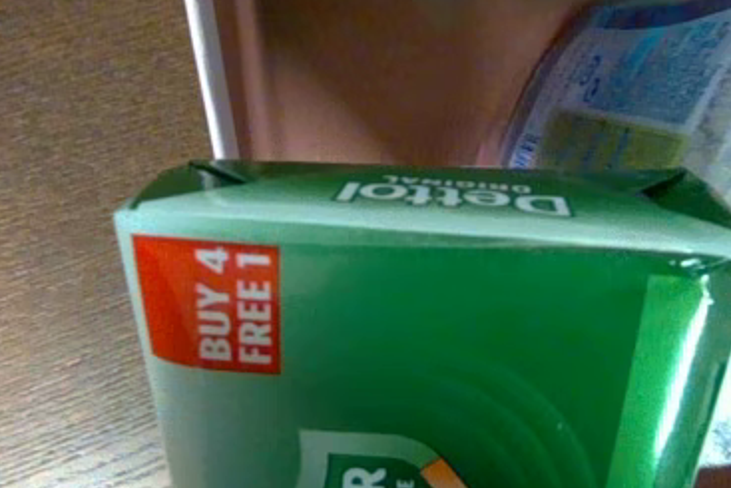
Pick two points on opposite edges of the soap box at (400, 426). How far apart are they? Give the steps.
Real span ~ 5.0 cm
Edges: (162, 426), (708, 426)
Span in the image = 708 - 162 = 546 px
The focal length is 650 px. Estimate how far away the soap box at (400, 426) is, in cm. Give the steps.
Depth = focal length * real span / span in the image = 650 * 5.0 / 546 = 6.0 cm
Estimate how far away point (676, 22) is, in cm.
12.3
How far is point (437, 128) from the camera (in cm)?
18.0
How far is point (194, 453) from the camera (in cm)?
6.1
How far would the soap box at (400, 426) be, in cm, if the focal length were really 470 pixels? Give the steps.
Depth = focal length * real span / span in the image = 470 * 5.0 / 546 = 4.3 cm
